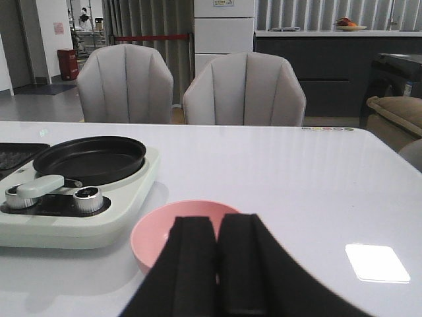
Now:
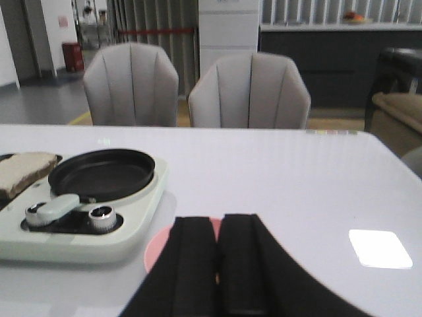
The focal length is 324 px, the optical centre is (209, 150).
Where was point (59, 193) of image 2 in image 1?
[43, 175]
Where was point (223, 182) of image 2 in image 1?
[217, 173]
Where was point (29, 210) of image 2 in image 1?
[9, 191]
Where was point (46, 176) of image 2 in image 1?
[31, 161]
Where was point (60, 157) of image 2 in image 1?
[48, 145]
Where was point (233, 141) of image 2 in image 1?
[227, 136]
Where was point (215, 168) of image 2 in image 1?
[209, 160]
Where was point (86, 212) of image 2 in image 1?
[71, 195]
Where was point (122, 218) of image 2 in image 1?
[109, 201]
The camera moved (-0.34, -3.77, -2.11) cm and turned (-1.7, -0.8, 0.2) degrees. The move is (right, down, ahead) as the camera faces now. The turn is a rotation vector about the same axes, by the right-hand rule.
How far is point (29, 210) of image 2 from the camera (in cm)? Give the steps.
In image 1: (9, 191)
Lens distortion: small
Corrected for the turn = (9, 191) rotated by (1.7, 0.8, -0.2) degrees = (16, 182)
Disparity in y = 182 − 210 = -28 px
Pixels from centre = 182 − 150 = 32 px
Depth = (focal length × move down − pixels from centre × move ahead) / disparity = (324 × (-3.77) − 32 × (-2.11)) / (-28) = (-1221.48 − (-67.52)) / (-28) = -1153.96 / (-28) = 41.2 cm
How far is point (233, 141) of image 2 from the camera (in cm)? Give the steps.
In image 1: (227, 136)
Lens distortion: small
Corrected for the turn = (227, 136) rotated by (1.7, 0.8, -0.2) degrees = (232, 126)
Disparity in y = 126 − 141 = -15 px
Pixels from centre = 126 − 150 = -24 px
Depth = (focal length × move down − pixels from centre × move ahead) / disparity = (324 × (-3.77) − (-24) × (-2.11)) / (-15) = (-1221.48 − 50.64) / (-15) = -1272.12 / (-15) = 84.8 cm
